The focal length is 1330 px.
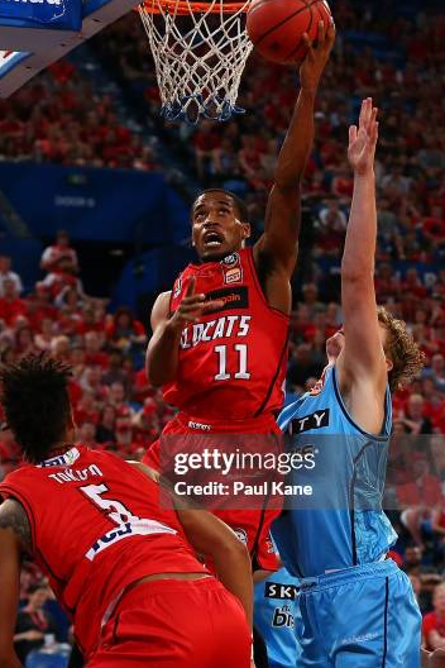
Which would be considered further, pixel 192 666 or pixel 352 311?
pixel 352 311

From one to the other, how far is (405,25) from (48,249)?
10873 mm

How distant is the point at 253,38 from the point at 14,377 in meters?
1.87

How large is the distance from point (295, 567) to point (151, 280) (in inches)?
393

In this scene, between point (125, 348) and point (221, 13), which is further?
point (125, 348)

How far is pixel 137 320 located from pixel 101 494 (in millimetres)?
10279

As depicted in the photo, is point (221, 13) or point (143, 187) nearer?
point (221, 13)

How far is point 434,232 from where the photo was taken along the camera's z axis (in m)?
17.2

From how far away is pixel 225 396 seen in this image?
201 inches

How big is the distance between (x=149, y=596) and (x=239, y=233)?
2.09 m

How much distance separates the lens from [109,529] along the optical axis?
372 centimetres

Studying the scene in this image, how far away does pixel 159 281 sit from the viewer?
46.6 feet

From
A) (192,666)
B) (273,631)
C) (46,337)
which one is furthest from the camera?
(46,337)

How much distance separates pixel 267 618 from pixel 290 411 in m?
1.06

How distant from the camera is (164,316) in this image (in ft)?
17.5

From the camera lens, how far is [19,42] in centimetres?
504

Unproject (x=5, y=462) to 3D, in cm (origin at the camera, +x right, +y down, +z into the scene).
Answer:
(-162, 96, 990)

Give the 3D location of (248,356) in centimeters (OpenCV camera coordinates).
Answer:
(10, 8, 508)

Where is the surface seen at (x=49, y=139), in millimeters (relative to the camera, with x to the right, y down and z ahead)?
(-2086, -2346, 16057)

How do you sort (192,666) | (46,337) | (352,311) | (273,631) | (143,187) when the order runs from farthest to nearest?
(143,187) > (46,337) > (273,631) > (352,311) > (192,666)

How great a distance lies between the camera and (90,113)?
55.6 ft

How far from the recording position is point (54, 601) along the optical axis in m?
8.88

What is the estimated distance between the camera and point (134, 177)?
16151 mm
